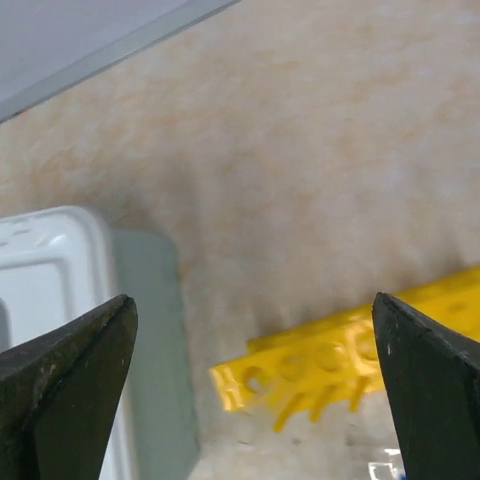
**Question:** Project the fingertip-to-rack at (312,362) vector onto the approach axis: how long is it, in millimeters?
**Answer:** 59 millimetres

**Question:** Relative to my gripper, is the rack at (312,362) on the left or the right?
**Answer:** right

**Question:** How far must the jaws travel forward to reach the level of the box at (2,290), in millimeters?
**Answer:** 108 millimetres

**Question:** need to line the fingers up with the box at (2,290), which way, left or right?
**Answer:** left

